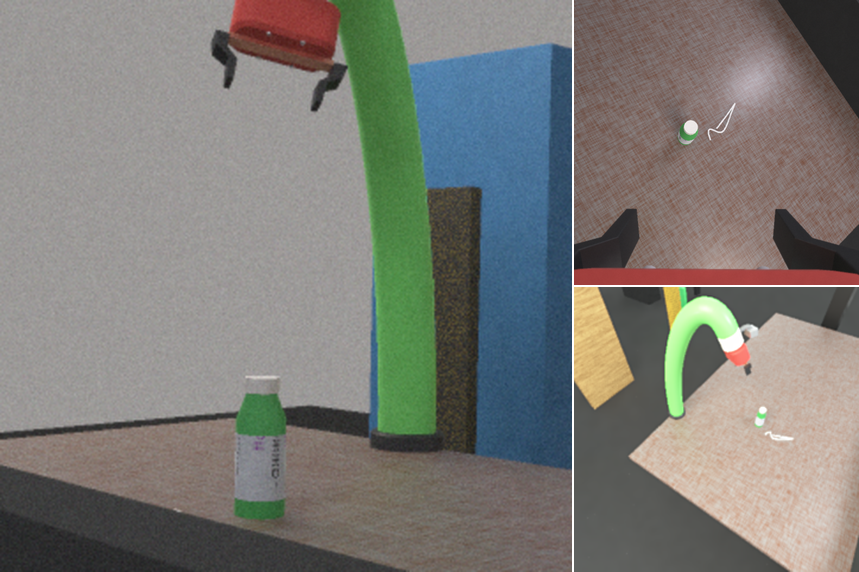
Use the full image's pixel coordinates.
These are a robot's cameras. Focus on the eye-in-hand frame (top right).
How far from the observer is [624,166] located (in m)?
0.440

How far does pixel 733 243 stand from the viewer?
0.484m

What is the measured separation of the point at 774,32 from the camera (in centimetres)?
64.6

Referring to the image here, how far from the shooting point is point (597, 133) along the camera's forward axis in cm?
43.5

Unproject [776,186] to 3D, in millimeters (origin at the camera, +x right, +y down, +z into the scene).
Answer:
(176, 129, 547)

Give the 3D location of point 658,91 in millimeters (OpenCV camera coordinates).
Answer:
(-165, -144, 497)

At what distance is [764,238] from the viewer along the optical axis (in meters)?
0.510

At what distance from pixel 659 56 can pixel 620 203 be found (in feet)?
1.380

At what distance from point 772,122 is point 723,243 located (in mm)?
378

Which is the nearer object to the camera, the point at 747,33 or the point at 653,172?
the point at 653,172

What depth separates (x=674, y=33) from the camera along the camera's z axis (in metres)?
0.541

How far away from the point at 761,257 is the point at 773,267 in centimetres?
4.2

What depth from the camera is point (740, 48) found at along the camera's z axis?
595mm

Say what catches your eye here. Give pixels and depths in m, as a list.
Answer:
- bottle [687, 132]: 0.381 m

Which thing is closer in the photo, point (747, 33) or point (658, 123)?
point (658, 123)

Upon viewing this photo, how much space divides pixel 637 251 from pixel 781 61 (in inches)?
27.91

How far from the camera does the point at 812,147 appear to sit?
23.80 inches
